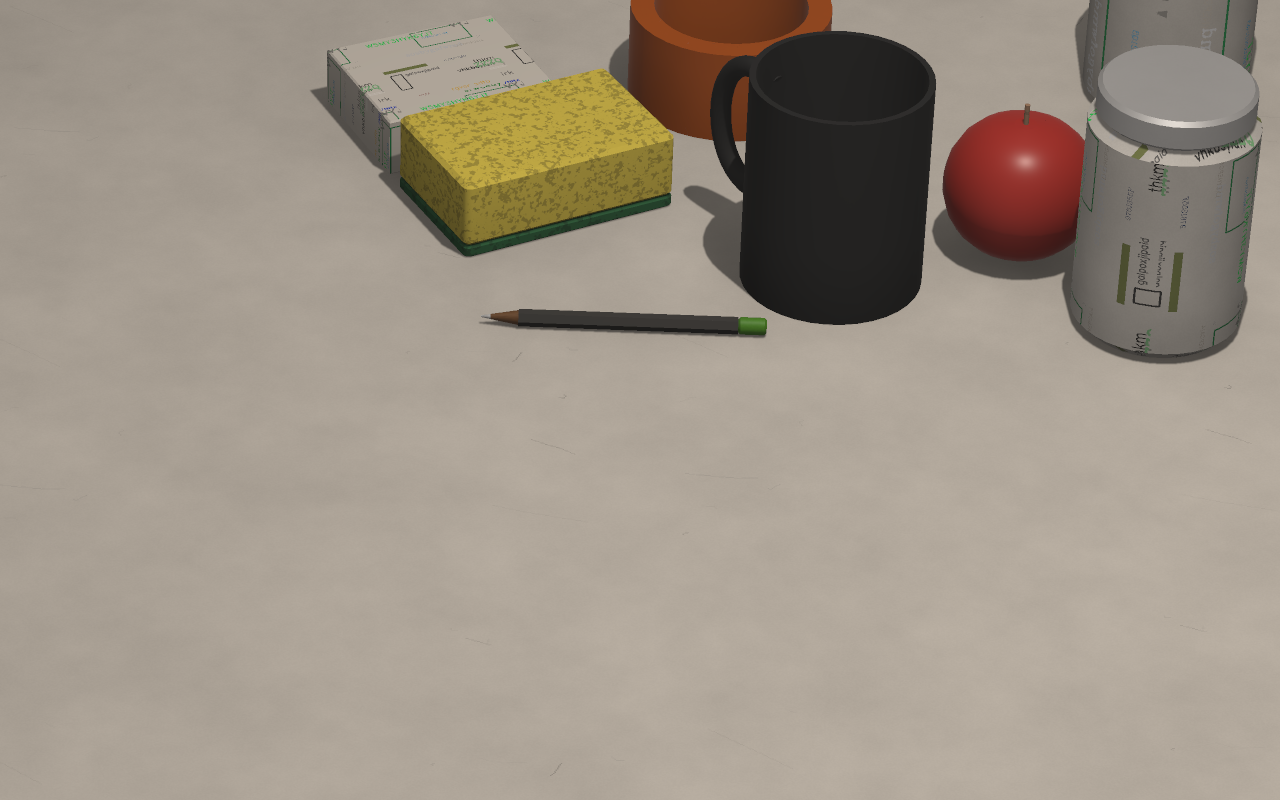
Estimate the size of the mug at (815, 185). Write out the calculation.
Actual span ≈ 13.5 cm
Edge pixels: (806, 321), (827, 31)
Span in the image = √((827 - 806)² + (321 - 31)²) = 291 px
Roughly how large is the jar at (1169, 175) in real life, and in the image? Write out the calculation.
Actual span ≈ 14.1 cm
Edge pixels: (1151, 356), (1182, 46)
Span in the image = √((1182 - 1151)² + (356 - 46)²) = 312 px
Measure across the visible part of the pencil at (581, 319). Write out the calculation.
Actual span ≈ 13.0 cm
Edge pixels: (481, 316), (766, 326)
Span in the image = √((766 - 481)² + (326 - 316)²) = 285 px
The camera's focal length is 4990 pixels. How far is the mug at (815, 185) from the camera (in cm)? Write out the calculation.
Distance from the camera = focal length · actual span / span in the image = 4990 · 13.5 / 291 = 231.5 cm
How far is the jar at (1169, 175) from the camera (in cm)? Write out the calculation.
Distance from the camera = focal length · actual span / span in the image = 4990 · 14.1 / 312 = 225.5 cm
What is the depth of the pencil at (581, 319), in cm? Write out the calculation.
Distance from the camera = focal length · actual span / span in the image = 4990 · 13.0 / 285 = 227.6 cm
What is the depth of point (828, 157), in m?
2.247
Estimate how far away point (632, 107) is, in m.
2.377
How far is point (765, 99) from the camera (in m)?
2.254
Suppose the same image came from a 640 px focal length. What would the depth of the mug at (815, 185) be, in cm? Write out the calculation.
Distance from the camera = focal length · actual span / span in the image = 640 · 13.5 / 291 = 29.7 cm
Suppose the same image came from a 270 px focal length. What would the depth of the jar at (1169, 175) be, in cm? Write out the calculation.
Distance from the camera = focal length · actual span / span in the image = 270 · 14.1 / 312 = 12.2 cm
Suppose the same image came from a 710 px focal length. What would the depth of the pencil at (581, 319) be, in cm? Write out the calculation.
Distance from the camera = focal length · actual span / span in the image = 710 · 13.0 / 285 = 32.4 cm
